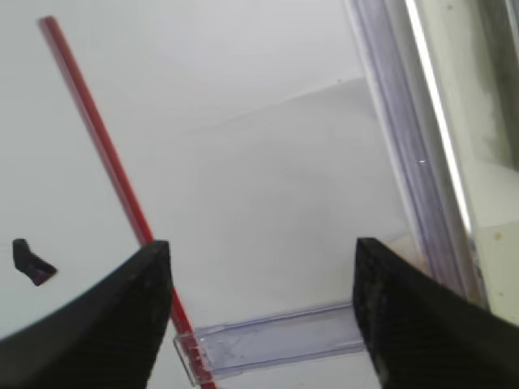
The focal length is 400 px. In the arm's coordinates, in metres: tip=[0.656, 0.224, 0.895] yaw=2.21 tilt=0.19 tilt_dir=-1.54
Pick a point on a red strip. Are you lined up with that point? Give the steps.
Red strip: at (76, 84)
Going straight down, the gripper lands at: (291, 173)
Error right in the picture ≈ -0.127 m
Error up in the picture ≈ 0.049 m
Picture right, in the arm's axes = (cos(yaw), sin(yaw)) = (cos(2.21), sin(2.21)) = (-0.597, 0.803)
Picture up, in the arm's axes = (-sin(yaw), cos(yaw)) = (-0.803, -0.597)
Move = error right · picture right + error up · picture up = -0.127 · (-0.597, 0.803) + 0.049 · (-0.803, -0.597) = (0.036, -0.131) m
Goal = tip + move = (0.656, 0.224) + (0.036, -0.131) = (0.692, 0.093) m
Length of the move = √(0.036² + (-0.131)²) = 0.136 m
Lined up (within 0.02 m)? 0.136 ≥ 0.02, so no
